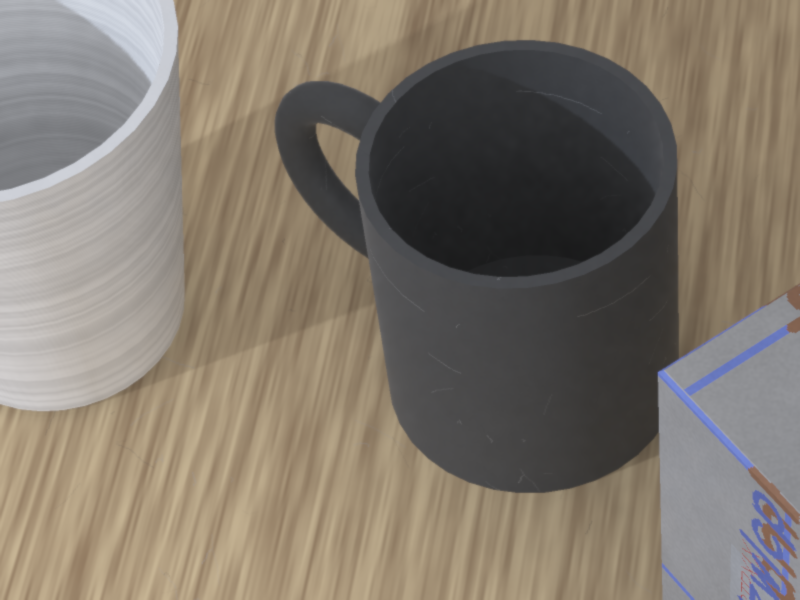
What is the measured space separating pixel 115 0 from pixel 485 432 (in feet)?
0.432

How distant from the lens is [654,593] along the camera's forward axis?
59.8cm

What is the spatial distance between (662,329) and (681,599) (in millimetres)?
135

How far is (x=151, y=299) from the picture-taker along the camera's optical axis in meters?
0.624

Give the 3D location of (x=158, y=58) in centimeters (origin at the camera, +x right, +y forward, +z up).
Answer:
(-5.5, 60.6, 5.5)

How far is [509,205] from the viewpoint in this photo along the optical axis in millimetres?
638

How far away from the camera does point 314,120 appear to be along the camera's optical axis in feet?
2.001

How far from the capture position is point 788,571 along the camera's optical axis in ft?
1.369

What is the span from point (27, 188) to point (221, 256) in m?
0.114

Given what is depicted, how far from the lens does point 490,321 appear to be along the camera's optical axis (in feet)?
1.852

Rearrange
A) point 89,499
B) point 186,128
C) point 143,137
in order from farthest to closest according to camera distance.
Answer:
1. point 186,128
2. point 89,499
3. point 143,137

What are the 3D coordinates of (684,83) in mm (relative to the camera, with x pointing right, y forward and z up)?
(74, 688, 56)

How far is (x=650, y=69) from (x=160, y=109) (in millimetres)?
166

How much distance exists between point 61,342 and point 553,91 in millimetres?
128

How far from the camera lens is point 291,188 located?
2.228 feet

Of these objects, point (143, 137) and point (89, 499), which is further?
point (89, 499)

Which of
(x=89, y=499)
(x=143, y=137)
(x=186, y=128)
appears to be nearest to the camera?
(x=143, y=137)

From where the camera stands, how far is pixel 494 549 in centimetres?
60.9

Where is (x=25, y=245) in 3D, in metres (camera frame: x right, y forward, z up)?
(-0.081, 0.575, 0.012)

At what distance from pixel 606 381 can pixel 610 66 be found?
0.070m

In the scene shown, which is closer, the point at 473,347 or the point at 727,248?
the point at 473,347

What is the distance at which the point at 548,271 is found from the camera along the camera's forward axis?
651mm
